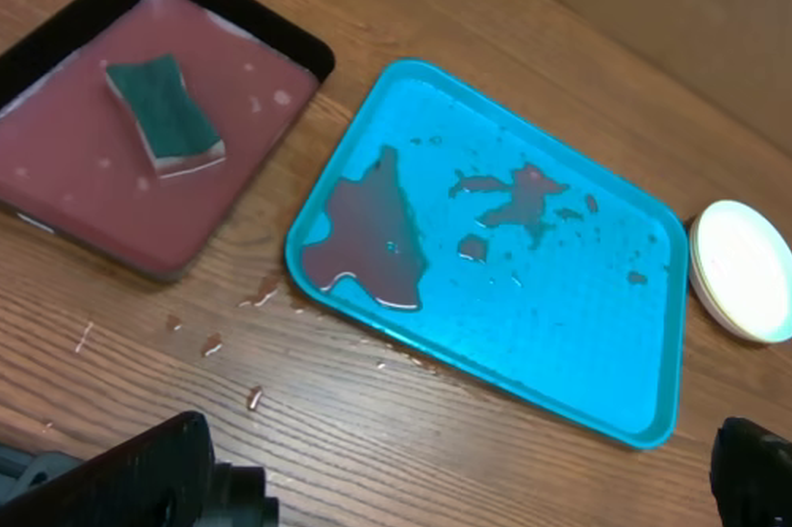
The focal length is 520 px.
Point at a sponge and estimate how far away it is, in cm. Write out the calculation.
Position in the image: (181, 138)
Opposite edges: (139, 63), (195, 167)
Size in the image = sqrt((195 - 139)^2 + (167 - 63)^2) = 118 px
Actual size: about 9.3 cm
Distance from the camera = focal length * actual size / size in the image = 520 * 9.3 / 118 = 41.0 cm
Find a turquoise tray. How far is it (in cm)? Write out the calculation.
Position in the image: (472, 241)
Opposite edges: (331, 158), (679, 355)
Size in the image = sqrt((679 - 331)^2 + (355 - 158)^2) = 400 px
Actual size: about 41.3 cm
Distance from the camera = focal length * actual size / size in the image = 520 * 41.3 / 400 = 53.7 cm
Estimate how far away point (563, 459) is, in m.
0.46
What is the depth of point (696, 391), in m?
0.56
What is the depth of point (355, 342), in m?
0.42
